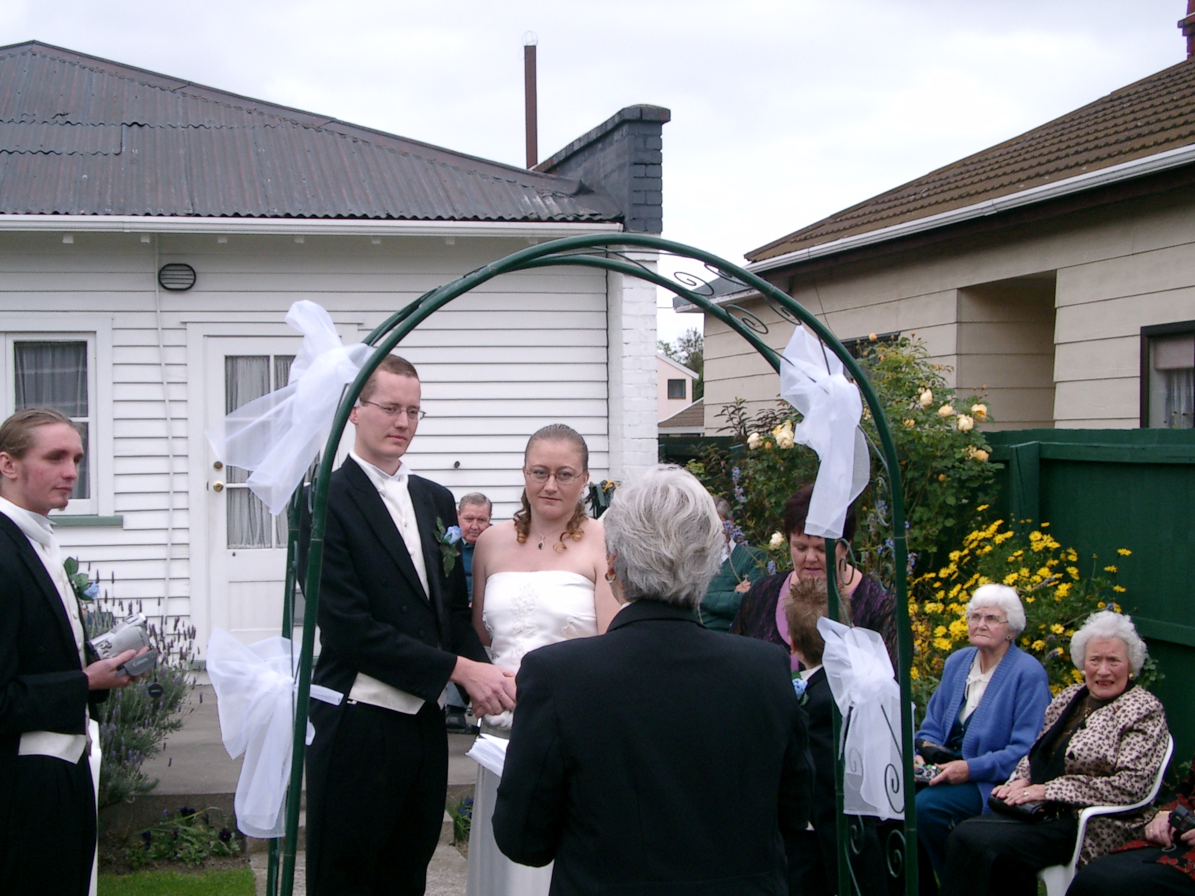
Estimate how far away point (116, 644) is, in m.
4.215
